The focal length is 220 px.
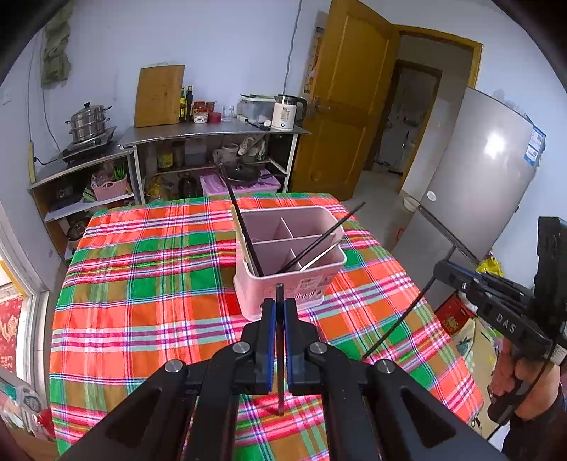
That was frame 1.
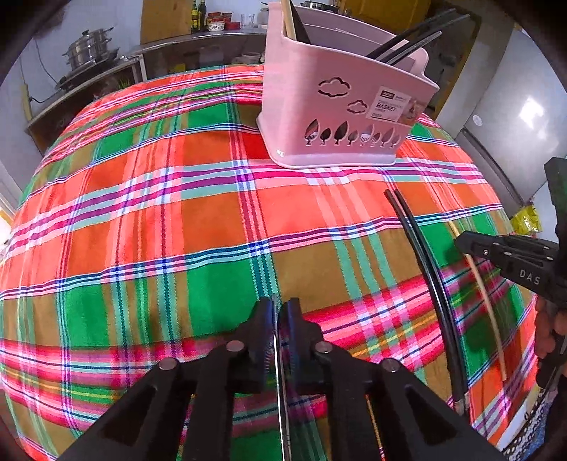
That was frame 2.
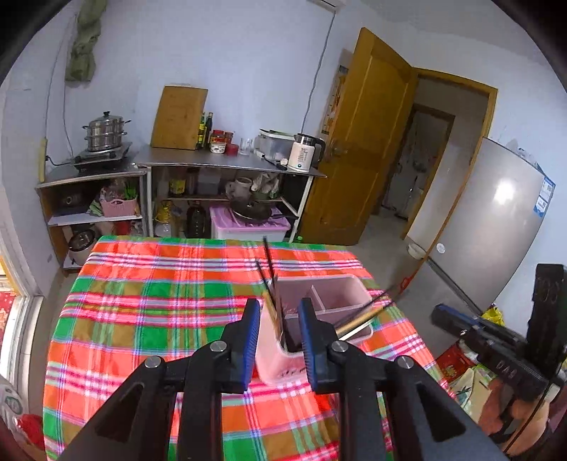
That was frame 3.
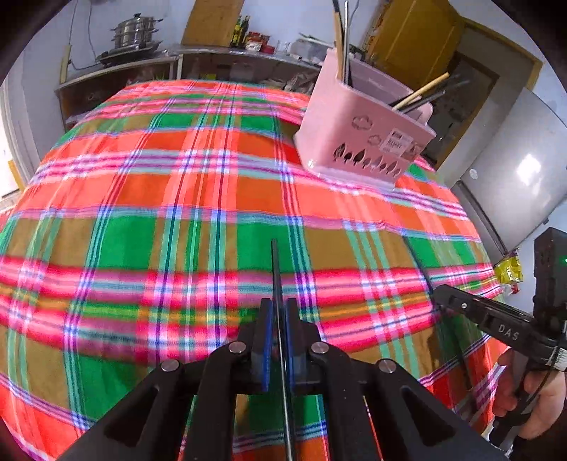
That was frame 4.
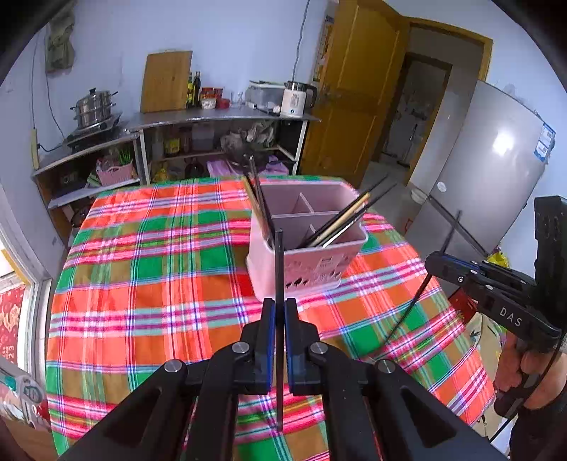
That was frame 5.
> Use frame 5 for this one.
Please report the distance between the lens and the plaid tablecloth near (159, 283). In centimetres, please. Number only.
29.4
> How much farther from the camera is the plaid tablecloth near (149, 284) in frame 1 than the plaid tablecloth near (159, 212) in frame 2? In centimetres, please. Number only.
18.6
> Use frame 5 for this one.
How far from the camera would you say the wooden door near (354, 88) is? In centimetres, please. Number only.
127.0
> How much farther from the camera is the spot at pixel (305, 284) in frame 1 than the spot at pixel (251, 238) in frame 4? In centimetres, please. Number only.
14.6
